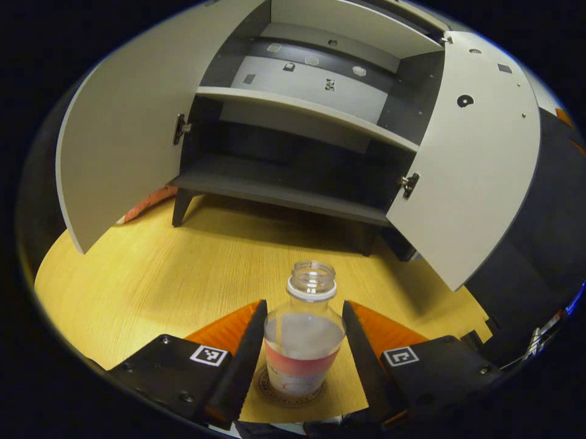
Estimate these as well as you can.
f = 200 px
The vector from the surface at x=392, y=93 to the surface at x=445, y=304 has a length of 696 mm.
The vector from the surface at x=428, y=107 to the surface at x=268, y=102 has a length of 354 mm.
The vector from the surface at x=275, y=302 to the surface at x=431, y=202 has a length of 303 mm.
